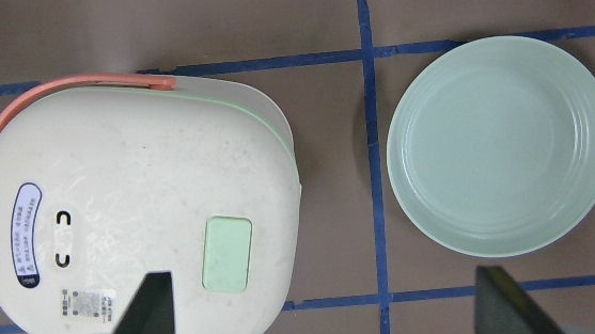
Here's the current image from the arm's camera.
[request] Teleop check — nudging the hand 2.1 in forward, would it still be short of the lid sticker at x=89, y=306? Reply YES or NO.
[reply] YES.
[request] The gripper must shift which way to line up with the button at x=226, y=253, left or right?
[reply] Left.
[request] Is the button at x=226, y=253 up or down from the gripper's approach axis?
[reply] Down.
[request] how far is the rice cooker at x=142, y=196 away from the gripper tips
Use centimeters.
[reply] Roughly 15.3 cm.
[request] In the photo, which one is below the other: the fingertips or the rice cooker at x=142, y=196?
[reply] The fingertips.
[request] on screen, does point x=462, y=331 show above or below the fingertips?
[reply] Below.
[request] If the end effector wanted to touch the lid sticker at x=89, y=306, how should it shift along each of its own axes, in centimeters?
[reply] 12.7 cm to the left; 7.5 cm down; 12.4 cm forward.
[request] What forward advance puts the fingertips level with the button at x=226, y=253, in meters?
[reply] Roughly 0.123 m.
